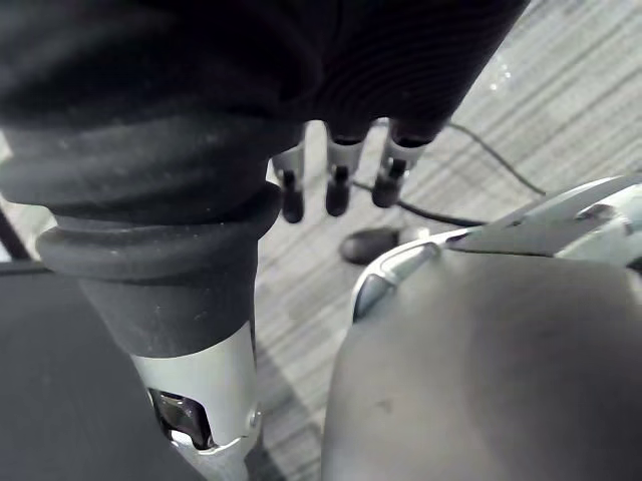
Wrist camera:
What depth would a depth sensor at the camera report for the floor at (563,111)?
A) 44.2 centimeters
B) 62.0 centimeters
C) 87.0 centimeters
A)

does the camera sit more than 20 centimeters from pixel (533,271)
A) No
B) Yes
A)

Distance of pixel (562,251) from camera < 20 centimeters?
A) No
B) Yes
B)

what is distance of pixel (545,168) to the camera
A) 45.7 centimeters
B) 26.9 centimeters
A)

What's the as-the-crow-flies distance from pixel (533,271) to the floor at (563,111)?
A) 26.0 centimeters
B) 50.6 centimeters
B)

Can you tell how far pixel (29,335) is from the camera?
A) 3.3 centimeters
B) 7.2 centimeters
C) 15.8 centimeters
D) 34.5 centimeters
D)

